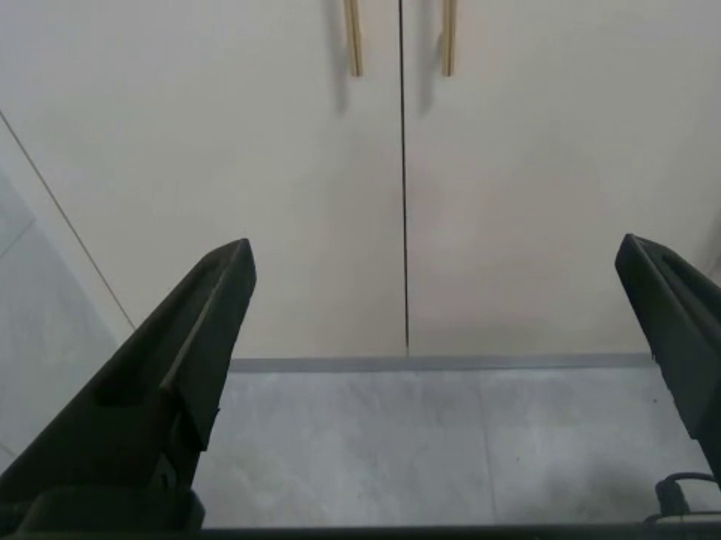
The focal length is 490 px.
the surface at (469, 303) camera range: 66.1 centimetres
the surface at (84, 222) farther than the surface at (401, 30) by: 17.7 centimetres
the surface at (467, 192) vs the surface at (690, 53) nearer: The surface at (690, 53)
